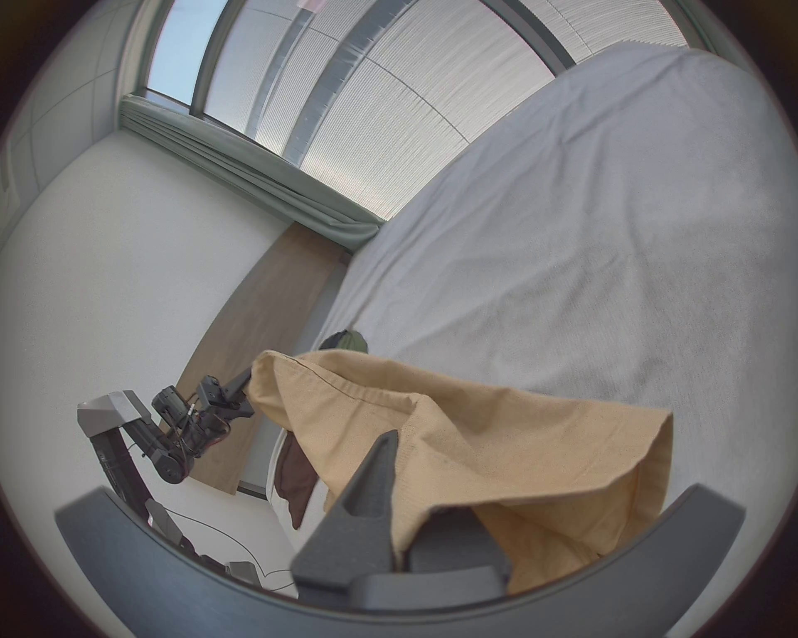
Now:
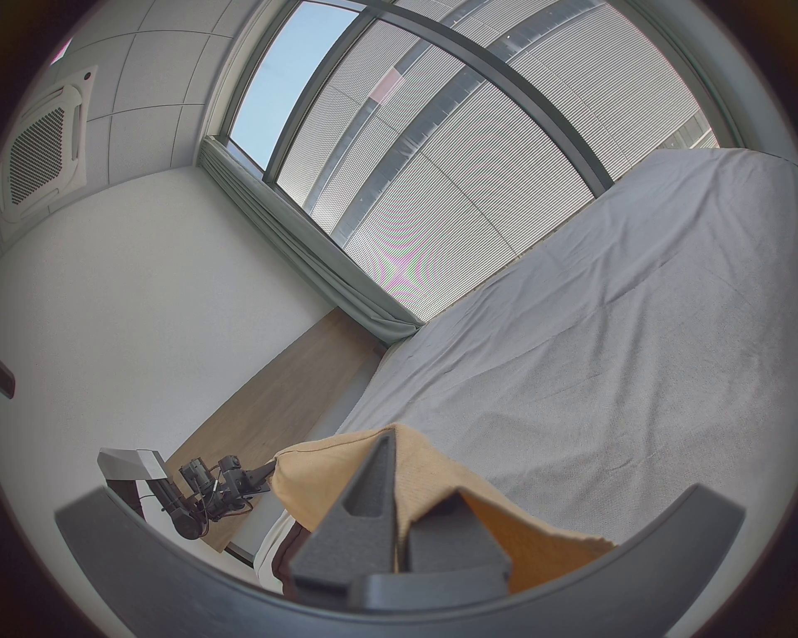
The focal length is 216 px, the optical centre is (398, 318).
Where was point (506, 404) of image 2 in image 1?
[468, 249]
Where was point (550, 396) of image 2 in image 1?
[512, 227]
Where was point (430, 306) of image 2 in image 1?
[390, 203]
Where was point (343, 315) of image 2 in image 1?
[302, 228]
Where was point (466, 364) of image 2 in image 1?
[427, 234]
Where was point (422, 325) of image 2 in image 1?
[383, 223]
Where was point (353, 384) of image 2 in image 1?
[324, 296]
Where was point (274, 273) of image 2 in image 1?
[221, 205]
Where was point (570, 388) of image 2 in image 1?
[533, 214]
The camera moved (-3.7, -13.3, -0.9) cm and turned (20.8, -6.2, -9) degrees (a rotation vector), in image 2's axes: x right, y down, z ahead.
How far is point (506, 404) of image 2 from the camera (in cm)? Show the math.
In image 1: (468, 249)
Lens distortion: too large to triangulate
Depth by eye ≈ 37.9 cm
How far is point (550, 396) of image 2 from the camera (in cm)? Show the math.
In image 1: (512, 227)
Lens distortion: too large to triangulate
Depth by eye ≈ 30.9 cm
